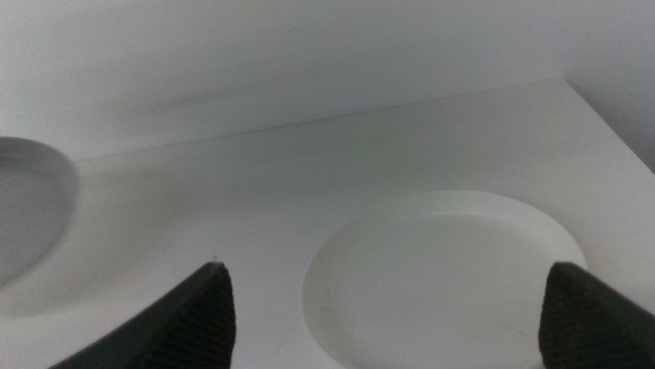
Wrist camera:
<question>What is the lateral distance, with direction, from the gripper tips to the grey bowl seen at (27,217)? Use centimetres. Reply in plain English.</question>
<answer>To be in line with the grey bowl seen at (27,217), the fingertips should slide 29.3 centimetres to the left.</answer>
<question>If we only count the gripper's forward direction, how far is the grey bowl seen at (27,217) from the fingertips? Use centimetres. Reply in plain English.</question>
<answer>The approach-axis offset between the TCP and the grey bowl seen at (27,217) is 29.5 centimetres.</answer>
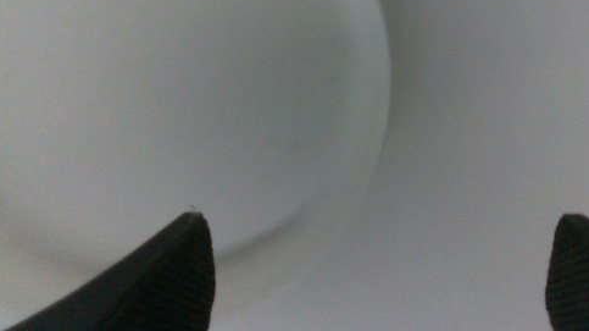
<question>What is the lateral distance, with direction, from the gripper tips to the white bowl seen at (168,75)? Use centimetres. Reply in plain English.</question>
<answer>To be in line with the white bowl seen at (168,75), the fingertips should slide 7.6 centimetres to the left.</answer>
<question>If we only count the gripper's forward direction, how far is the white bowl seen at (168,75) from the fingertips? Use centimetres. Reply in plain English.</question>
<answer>The approach-axis offset between the TCP and the white bowl seen at (168,75) is 10.5 centimetres.</answer>
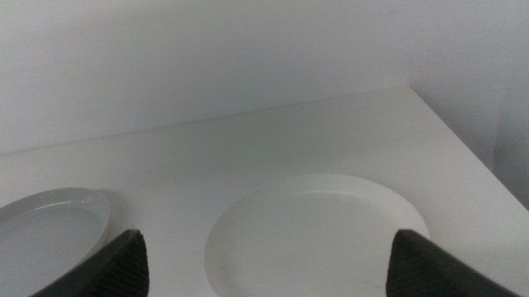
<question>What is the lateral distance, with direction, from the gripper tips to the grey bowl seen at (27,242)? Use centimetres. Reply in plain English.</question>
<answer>To be in line with the grey bowl seen at (27,242), the fingertips should slide 24.4 centimetres to the left.</answer>
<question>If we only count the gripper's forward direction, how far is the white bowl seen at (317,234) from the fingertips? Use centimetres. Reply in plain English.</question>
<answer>The approach-axis offset between the TCP and the white bowl seen at (317,234) is 21.3 centimetres.</answer>
